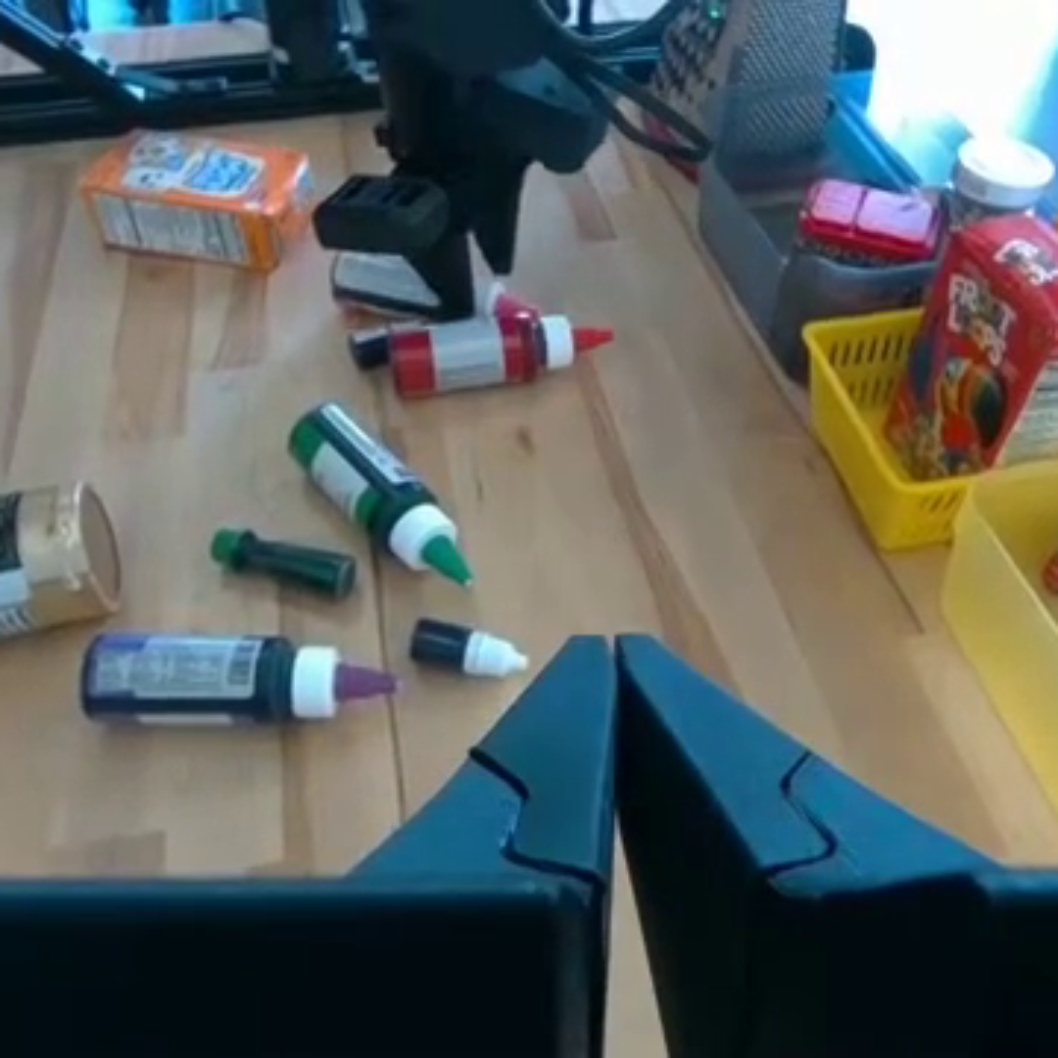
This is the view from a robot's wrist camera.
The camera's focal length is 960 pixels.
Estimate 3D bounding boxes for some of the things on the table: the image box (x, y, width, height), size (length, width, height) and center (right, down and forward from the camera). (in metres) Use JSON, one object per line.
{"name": "small green bottle", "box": [209, 529, 147, 71], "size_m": [0.068, 0.017, 0.017], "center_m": [-0.109, 0.017, 0.426]}
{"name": "small green bottle", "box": [288, 403, 185, 182], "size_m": [0.111, 0.029, 0.035], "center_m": [-0.069, -0.011, 0.437]}

